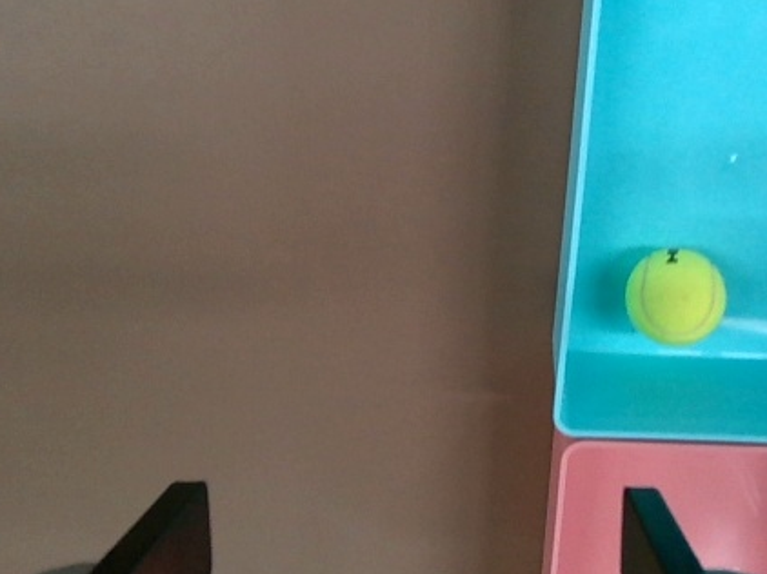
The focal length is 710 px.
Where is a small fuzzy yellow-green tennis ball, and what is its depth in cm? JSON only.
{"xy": [675, 289], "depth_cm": 45.2}
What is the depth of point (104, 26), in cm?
45.6
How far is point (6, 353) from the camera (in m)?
0.528
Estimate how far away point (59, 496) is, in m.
0.567
